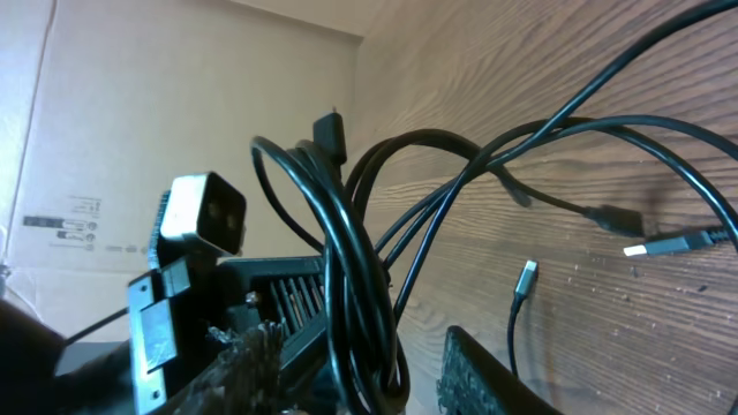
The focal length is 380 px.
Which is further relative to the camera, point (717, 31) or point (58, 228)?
point (58, 228)

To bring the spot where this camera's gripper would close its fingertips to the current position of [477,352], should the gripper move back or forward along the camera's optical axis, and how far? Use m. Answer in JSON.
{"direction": "back", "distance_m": 0.018}

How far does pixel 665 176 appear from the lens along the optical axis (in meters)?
0.210

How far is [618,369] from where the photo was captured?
22.6 cm

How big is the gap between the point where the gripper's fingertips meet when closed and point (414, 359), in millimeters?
432

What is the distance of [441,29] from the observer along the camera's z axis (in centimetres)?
50.5

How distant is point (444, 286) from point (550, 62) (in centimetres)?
25.4

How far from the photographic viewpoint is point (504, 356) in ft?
1.062

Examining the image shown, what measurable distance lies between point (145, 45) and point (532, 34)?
2.736 feet

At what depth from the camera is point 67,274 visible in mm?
763

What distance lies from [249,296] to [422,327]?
34.2 cm

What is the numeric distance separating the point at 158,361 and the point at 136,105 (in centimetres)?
84.3

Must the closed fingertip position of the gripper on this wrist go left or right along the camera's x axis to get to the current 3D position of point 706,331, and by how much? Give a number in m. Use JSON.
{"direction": "right", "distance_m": 0.171}

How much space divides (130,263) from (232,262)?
76.4 centimetres

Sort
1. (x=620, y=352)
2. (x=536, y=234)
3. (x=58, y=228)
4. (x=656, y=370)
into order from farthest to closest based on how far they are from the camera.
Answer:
(x=58, y=228)
(x=536, y=234)
(x=620, y=352)
(x=656, y=370)

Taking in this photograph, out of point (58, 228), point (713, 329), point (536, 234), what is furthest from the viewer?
point (58, 228)

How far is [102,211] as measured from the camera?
789 millimetres

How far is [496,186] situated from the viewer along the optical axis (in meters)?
0.358

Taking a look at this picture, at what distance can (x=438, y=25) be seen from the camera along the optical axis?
51.3 cm

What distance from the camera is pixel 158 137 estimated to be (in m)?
0.828

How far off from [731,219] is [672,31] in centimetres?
10.9

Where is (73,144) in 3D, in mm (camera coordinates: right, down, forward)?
(-616, -128, 780)

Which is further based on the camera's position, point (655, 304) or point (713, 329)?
point (655, 304)

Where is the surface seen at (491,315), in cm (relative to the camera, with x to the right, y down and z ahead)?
(11.7, 10.2, 34.6)

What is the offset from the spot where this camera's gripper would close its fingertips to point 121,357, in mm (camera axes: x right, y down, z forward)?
(-116, 38, 82)

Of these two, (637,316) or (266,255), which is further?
(266,255)

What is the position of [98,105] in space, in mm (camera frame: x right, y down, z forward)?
(-574, -215, 797)
